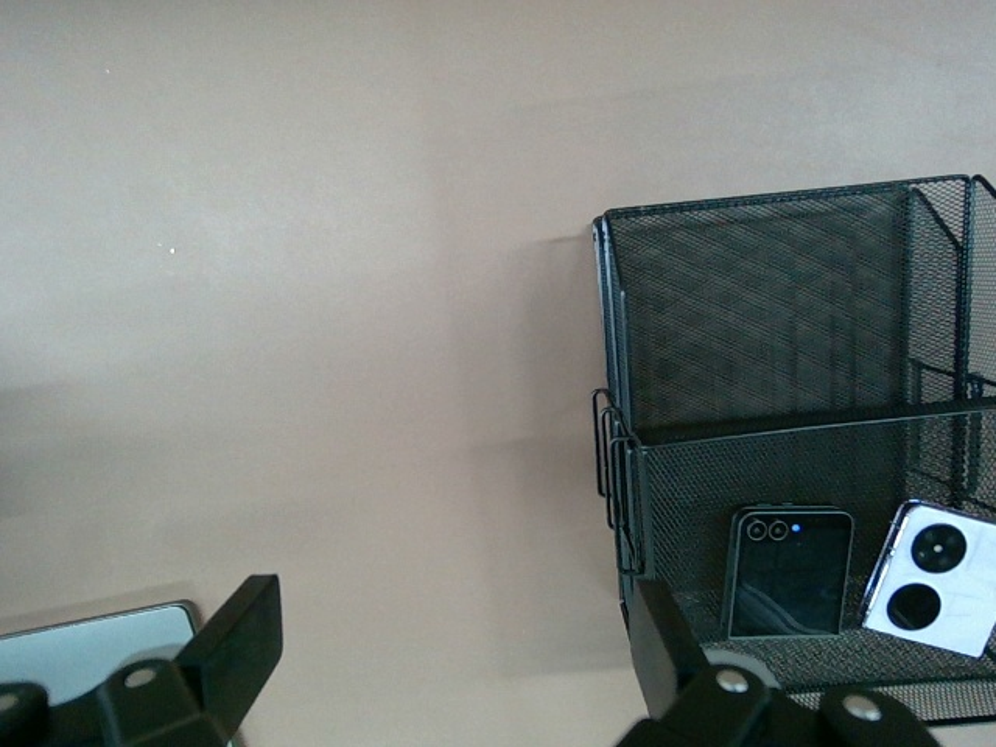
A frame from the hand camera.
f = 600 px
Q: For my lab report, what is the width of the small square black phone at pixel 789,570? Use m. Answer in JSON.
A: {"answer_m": 0.076}
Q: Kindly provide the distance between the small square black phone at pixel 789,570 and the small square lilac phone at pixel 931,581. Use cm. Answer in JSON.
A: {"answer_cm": 8.9}
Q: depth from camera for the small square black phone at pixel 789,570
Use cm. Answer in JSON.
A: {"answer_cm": 37.2}
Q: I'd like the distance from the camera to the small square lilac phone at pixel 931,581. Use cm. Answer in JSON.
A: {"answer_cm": 37.1}
